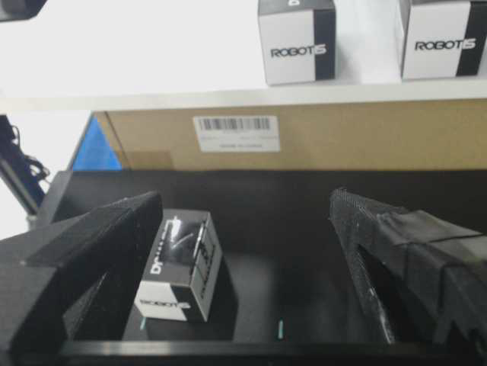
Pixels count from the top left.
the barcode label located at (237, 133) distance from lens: 0.41m.
